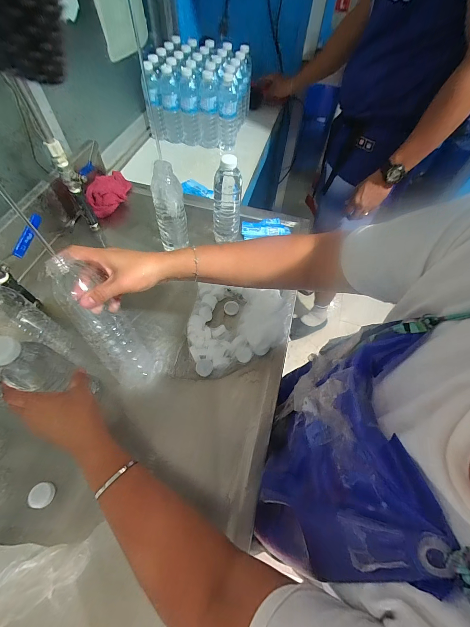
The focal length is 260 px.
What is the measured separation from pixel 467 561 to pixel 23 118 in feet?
2.959

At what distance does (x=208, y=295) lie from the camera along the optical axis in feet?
1.809

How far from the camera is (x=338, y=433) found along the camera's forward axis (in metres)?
0.215

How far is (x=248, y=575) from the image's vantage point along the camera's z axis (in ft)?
0.802

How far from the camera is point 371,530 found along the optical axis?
166mm

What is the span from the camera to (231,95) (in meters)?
0.823

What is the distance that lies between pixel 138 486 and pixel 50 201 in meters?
0.649

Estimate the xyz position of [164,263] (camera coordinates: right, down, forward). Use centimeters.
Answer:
(-9.3, -6.6, 34.5)

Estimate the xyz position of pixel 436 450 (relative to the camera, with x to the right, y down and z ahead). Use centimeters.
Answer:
(12.1, 8.2, 15.7)

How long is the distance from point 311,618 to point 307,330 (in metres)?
1.373

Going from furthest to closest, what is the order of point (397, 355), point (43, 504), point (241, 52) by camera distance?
point (241, 52)
point (43, 504)
point (397, 355)

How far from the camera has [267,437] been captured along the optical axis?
1.448 ft

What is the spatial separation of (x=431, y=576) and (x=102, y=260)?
1.288 feet

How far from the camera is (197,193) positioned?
79.8 cm

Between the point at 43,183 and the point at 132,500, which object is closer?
the point at 132,500

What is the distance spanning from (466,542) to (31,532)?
487mm

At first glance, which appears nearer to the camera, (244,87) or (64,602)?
(64,602)

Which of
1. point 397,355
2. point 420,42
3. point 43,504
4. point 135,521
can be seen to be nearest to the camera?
point 397,355

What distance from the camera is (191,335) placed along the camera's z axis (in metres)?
0.504

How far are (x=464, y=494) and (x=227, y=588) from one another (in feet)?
0.719

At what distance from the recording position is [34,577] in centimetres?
27.4

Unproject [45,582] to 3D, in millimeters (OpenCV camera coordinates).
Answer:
(-196, 278, 271)

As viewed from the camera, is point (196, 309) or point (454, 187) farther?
point (454, 187)
